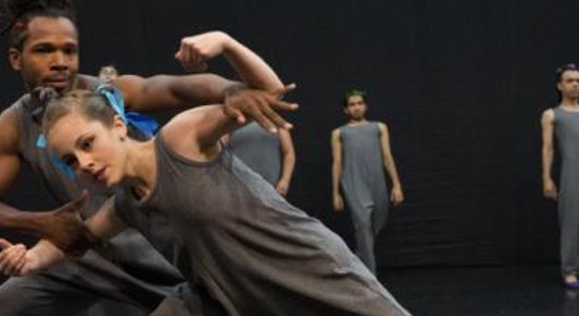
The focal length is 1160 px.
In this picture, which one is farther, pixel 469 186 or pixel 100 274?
pixel 469 186

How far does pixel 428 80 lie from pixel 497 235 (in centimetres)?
126

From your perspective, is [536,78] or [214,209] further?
[536,78]

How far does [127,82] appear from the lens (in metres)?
2.88

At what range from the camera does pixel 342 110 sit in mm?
8594

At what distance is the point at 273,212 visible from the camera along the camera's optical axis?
2.62 m

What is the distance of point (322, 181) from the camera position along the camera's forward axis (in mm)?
8567

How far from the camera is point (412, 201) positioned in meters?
8.54

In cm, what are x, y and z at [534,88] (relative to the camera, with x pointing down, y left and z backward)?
(-51, -181, -862)

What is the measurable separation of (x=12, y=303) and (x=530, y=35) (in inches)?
251

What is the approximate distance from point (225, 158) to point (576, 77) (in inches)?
201

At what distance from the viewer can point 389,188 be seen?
8.80m

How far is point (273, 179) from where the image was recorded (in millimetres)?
6975

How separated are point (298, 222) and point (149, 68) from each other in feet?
19.8

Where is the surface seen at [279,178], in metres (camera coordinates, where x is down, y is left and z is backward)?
(0.13, 0.06, -7.33)

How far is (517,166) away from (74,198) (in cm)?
603

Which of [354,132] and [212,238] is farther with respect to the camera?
[354,132]

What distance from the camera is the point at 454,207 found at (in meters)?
8.53

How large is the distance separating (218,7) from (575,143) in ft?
9.21

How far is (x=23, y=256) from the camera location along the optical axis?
8.53 feet

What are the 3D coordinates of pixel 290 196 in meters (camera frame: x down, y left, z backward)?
(0.29, -0.01, -8.48)
